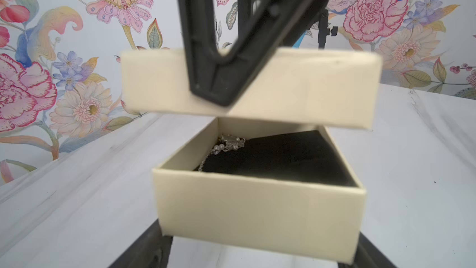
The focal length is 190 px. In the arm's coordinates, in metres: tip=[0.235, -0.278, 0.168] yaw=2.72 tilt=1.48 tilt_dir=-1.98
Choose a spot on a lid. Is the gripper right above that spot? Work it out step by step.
Lid: at (317, 87)
Spot straight below the gripper: (253, 227)
Error right in the picture ≈ 0.028 m
Error up in the picture ≈ 0.001 m
Picture right, in the arm's axes = (cos(yaw), sin(yaw)) = (cos(2.72), sin(2.72)) = (-0.912, 0.409)
Picture up, in the arm's axes = (-sin(yaw), cos(yaw)) = (-0.409, -0.912)
Move = error right × picture right + error up × picture up = 0.028 × (-0.912, 0.409) + 0.001 × (-0.409, -0.912) = (-0.026, 0.011) m
New position = tip + move = (0.235, -0.278) + (-0.026, 0.011) = (0.209, -0.267) m
Length of the move = √((-0.026)² + 0.011²) = 0.028 m
Lined up (within 0.02 m)? 0.028 ≥ 0.02, so no
